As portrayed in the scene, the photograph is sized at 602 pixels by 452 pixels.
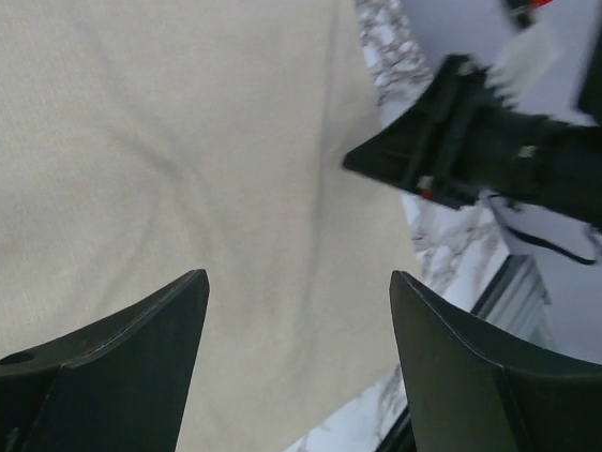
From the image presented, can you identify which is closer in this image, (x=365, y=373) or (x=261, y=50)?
(x=261, y=50)

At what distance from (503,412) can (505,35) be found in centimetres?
48.8

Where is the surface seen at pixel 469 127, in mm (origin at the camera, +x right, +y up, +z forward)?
(113, 66, 277)

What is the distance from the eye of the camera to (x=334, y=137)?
1.344 ft

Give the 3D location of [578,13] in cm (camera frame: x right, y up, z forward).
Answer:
(26.6, 20.4, 38.9)

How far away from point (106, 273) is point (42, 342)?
5.6 centimetres

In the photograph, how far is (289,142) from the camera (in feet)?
1.248

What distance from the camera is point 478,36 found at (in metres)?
0.463

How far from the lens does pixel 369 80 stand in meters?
0.438

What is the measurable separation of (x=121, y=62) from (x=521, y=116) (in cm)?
27.8

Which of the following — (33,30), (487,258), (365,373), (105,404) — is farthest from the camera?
(487,258)

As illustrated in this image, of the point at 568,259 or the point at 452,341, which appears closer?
the point at 452,341

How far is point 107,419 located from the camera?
0.262 ft

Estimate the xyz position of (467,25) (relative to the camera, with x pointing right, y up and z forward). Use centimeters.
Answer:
(18.8, 22.7, 46.4)

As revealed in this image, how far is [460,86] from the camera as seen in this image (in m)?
0.277

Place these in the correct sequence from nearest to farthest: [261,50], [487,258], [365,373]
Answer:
1. [261,50]
2. [365,373]
3. [487,258]

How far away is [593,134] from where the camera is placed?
235 millimetres

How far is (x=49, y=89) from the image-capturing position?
277 mm

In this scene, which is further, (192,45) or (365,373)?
(365,373)

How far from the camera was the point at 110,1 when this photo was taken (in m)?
0.300

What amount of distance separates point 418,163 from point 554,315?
0.489 m

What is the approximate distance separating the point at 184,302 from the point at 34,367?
5.8 cm

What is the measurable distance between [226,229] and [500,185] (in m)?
0.207
